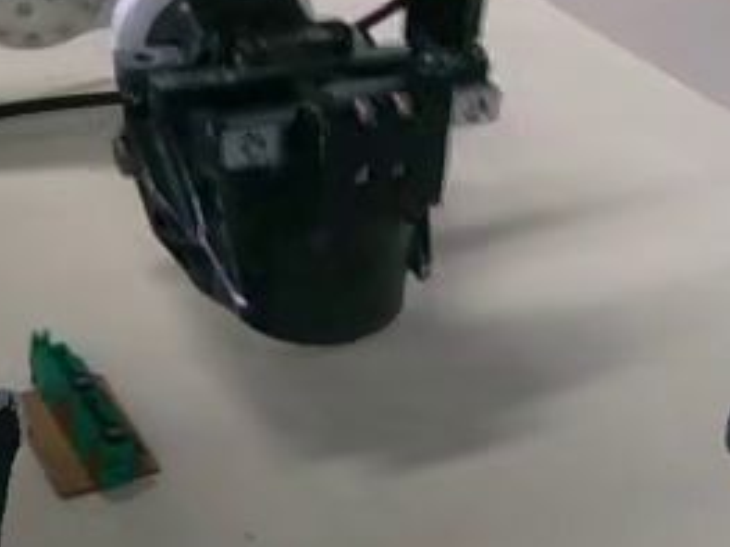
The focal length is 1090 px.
Point (528, 34) — depth? Answer in a sentence.
The depth of point (528, 34) is 535mm.
I need to know: is point (76, 106) nearer the camera than point (167, 503) is? Yes or no?
No.
Distance from point (412, 492) to point (76, 106)? Answer in a sentence.
The 3D distance between point (76, 106) and point (412, 492) comes to 230mm.
